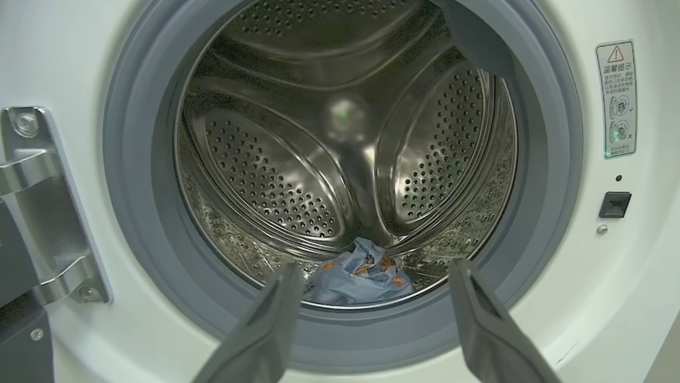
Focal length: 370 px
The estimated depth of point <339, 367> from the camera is 32.2 centimetres.
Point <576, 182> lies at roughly 26.2 centimetres from the camera.
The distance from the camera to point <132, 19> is 21.5 centimetres.
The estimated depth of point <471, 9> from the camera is 21.4 centimetres.
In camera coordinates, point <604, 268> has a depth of 29.2 centimetres.
